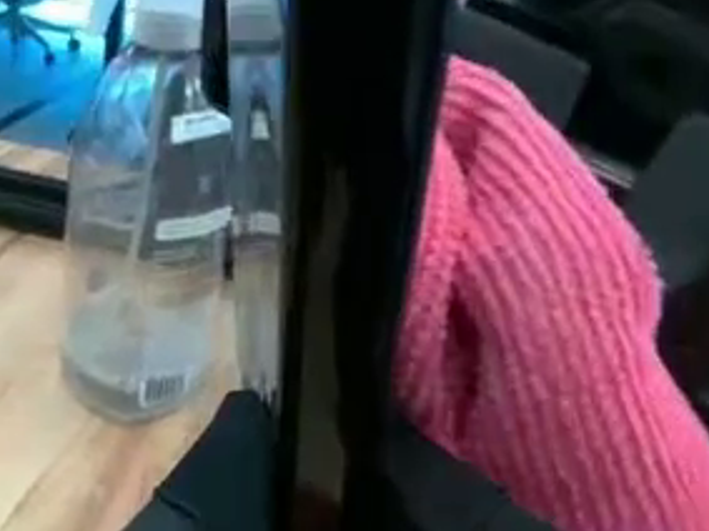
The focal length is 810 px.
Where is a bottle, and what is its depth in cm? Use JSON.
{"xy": [149, 144], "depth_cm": 38.2}
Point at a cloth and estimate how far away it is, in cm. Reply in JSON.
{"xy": [539, 391], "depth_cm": 8.6}
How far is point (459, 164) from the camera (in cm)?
9.1
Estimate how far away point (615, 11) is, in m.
0.145
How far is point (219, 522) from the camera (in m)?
0.069
